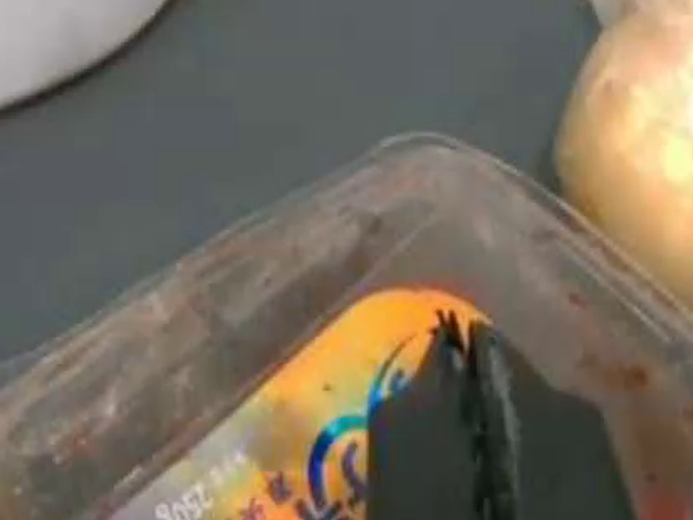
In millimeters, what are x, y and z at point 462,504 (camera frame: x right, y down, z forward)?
(15, 24, 106)

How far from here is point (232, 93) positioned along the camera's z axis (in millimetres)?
252

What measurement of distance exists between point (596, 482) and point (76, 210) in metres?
0.15

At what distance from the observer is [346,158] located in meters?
0.23

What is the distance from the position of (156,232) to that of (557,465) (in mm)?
131

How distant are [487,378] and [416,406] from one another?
0.01 metres

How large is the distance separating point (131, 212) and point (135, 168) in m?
0.01

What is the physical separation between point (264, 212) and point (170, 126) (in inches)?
1.63

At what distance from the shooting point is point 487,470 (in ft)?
0.37

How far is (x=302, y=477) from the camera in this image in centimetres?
12.7

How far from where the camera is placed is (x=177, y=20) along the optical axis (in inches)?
10.86

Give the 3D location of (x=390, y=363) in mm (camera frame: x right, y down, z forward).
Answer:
(7, 13, 137)

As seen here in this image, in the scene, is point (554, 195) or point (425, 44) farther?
point (425, 44)

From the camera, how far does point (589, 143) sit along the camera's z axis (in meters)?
0.20

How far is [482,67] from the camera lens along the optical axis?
0.883 feet

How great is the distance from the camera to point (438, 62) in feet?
0.88

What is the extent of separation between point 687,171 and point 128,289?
13.2 cm

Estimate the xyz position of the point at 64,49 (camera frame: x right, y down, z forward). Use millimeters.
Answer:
(-80, -44, 244)

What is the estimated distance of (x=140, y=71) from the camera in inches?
10.10
